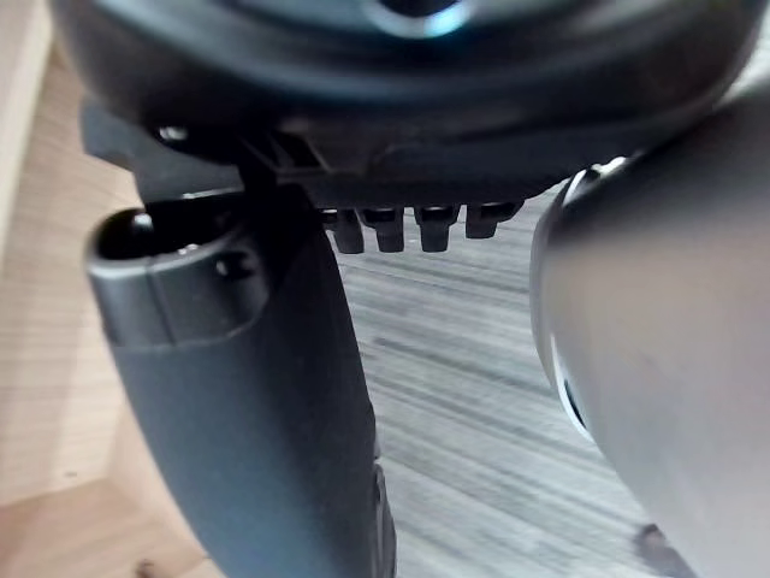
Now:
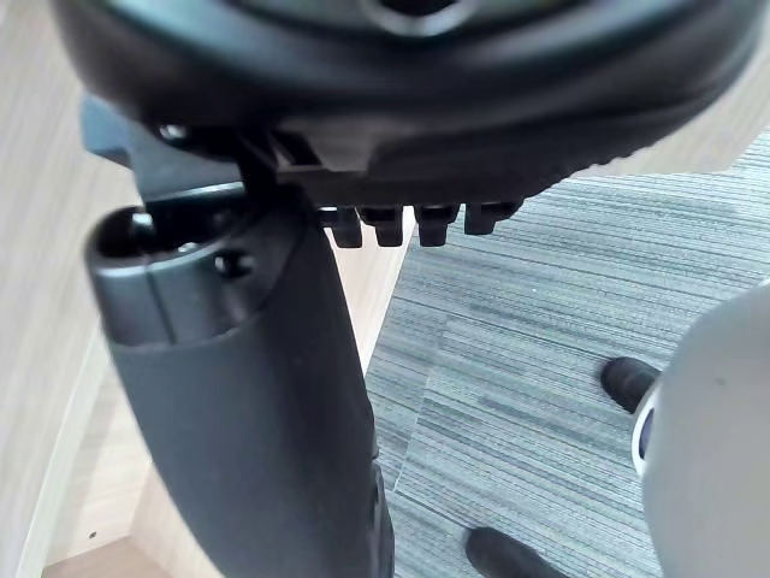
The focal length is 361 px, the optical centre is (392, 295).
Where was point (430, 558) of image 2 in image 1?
hidden
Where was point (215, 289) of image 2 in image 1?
on the gripper
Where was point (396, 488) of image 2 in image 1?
hidden
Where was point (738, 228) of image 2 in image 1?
hidden
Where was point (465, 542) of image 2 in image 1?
hidden
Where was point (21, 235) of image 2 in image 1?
out of view
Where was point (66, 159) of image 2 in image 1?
out of view
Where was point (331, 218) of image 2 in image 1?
on the gripper
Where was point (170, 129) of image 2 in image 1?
on the gripper
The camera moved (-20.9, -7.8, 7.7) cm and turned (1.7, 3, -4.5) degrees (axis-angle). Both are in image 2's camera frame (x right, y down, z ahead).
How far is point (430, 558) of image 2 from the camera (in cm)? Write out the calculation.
In image 1: hidden, so can't triangulate
Depth by eye ≈ 57.3 cm
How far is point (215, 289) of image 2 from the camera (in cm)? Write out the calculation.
In image 1: it moves with the camera, so can't triangulate
Depth by eye ≈ 4.8 cm
